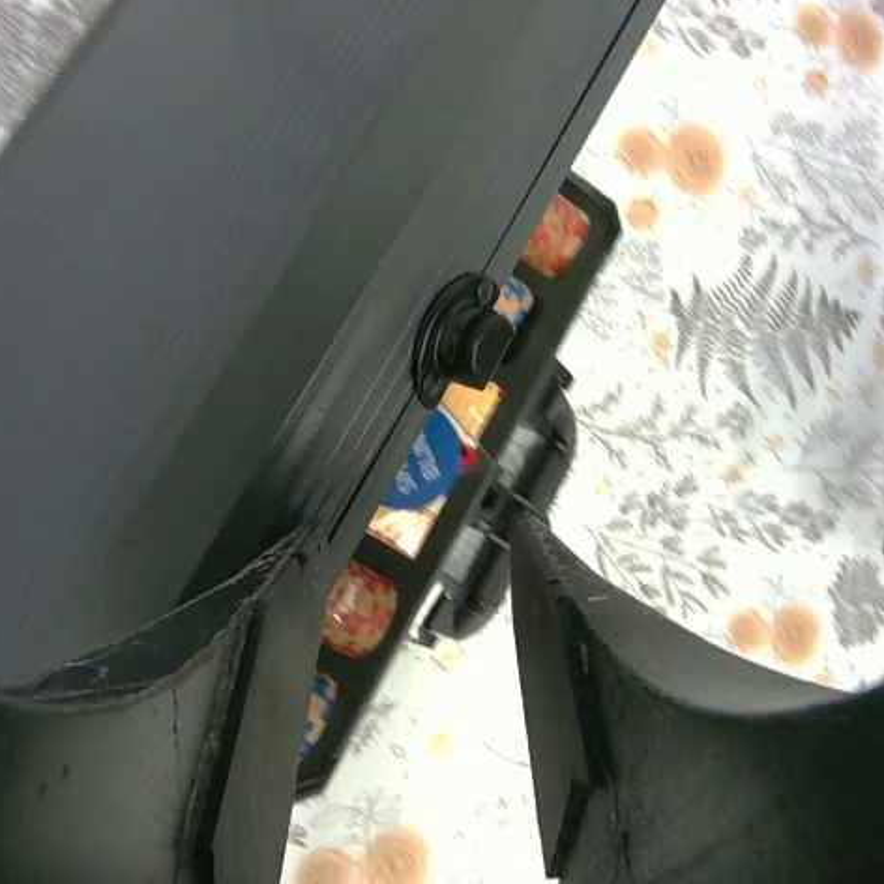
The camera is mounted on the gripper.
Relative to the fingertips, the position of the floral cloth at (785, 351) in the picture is higher.
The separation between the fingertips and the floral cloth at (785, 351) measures 419 millimetres.
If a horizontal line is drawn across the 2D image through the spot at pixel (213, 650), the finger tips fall above it.
